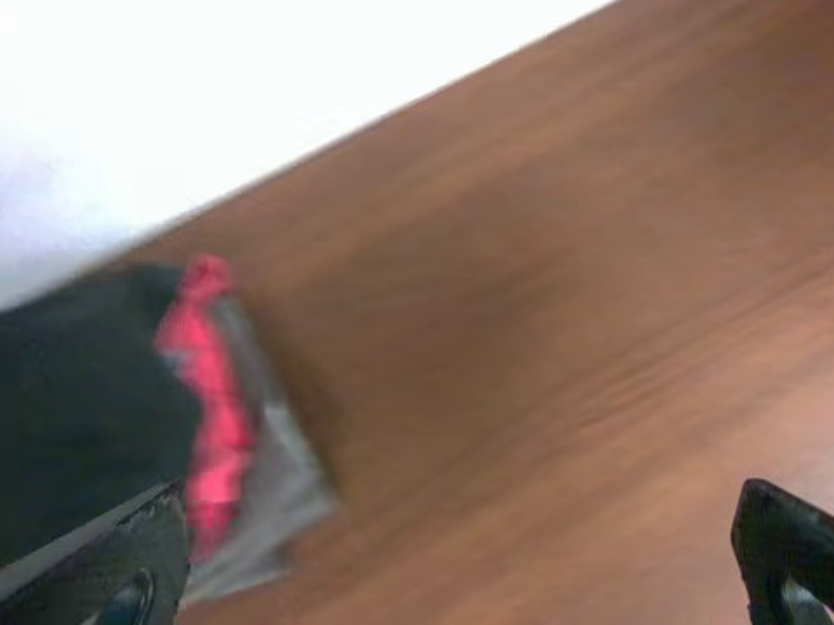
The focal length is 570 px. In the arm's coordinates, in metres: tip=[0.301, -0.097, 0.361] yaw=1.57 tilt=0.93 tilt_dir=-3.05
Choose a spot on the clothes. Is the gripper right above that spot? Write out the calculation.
Clothes: at (49, 417)
Going straight down, the gripper lands at: (524, 578)
Gap right in the picture: about -0.328 m
Gap up in the picture: about 0.098 m
Picture right, in the arm's axes = (cos(yaw), sin(yaw)) = (cos(1.57), sin(1.57)) = (0.001, 1.000)
Picture up, in the arm's axes = (-sin(yaw), cos(yaw)) = (-1.000, 0.001)
Move = gap right * picture right + gap up * picture up = -0.328 * (0.001, 1.000) + 0.098 * (-1.000, 0.001) = (-0.098, -0.328) m
Target = tip + move = (0.301, -0.097) + (-0.098, -0.328) = (0.203, -0.425) m
Length of the move = sqrt((-0.098)^2 + (-0.328)^2) = 0.342 m
Lined up (within 0.02 m)? 0.342 >= 0.02, so no
